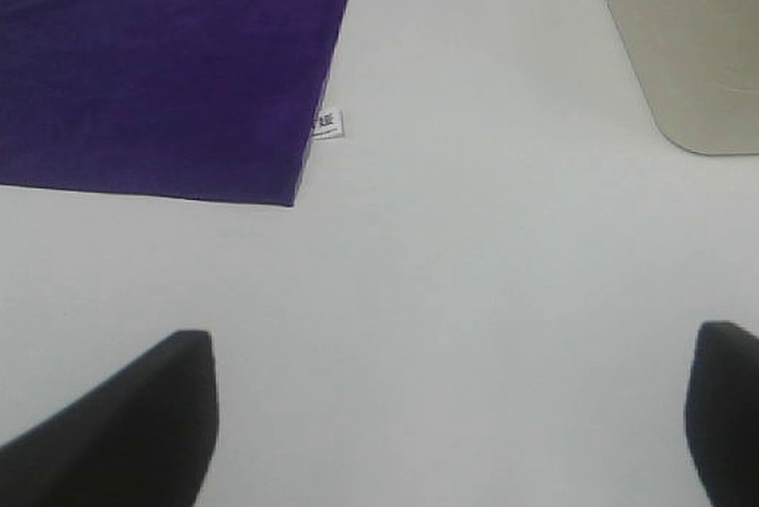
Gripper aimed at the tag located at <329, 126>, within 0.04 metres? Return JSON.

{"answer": false}

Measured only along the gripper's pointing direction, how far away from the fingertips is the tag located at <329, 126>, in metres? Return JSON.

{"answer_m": 0.359}

